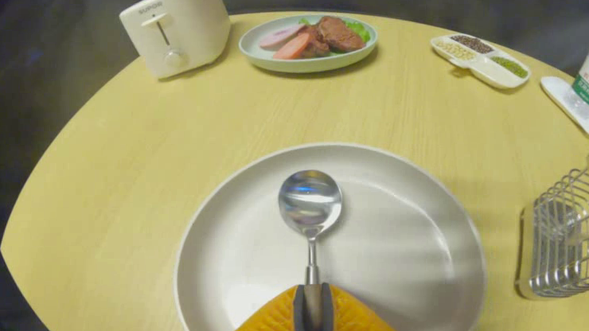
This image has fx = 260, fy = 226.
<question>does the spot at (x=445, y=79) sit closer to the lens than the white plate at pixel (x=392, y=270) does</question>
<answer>No.</answer>
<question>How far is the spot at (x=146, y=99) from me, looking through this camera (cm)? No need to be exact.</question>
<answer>About 36 centimetres.</answer>
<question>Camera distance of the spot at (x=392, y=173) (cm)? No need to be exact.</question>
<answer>About 19 centimetres.</answer>
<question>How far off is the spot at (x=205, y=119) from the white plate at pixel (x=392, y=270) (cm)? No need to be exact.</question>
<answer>About 27 centimetres.</answer>
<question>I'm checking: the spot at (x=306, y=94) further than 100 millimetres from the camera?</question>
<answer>Yes.</answer>
